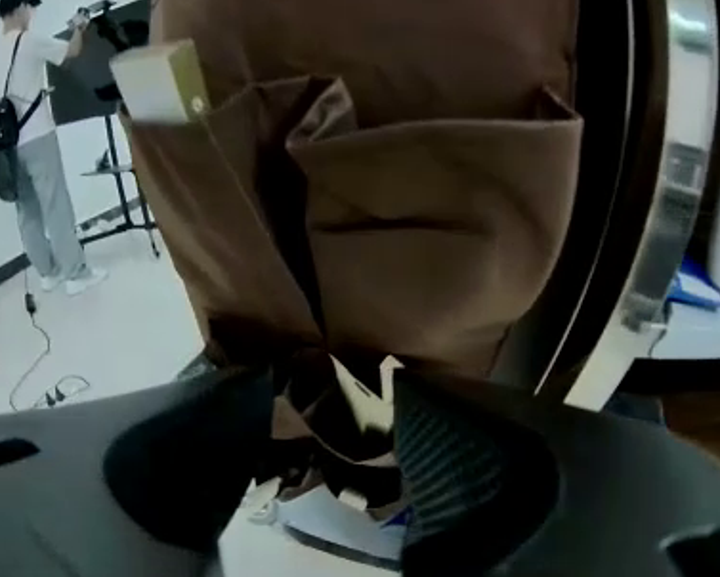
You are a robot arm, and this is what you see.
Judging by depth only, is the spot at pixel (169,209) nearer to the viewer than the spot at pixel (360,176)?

No.

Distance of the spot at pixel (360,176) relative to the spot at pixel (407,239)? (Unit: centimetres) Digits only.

3.1

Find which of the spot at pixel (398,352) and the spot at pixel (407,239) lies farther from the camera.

spot at pixel (398,352)

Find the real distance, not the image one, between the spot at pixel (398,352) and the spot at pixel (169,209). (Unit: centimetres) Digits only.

14.5

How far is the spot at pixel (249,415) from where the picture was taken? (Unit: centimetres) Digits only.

9.0

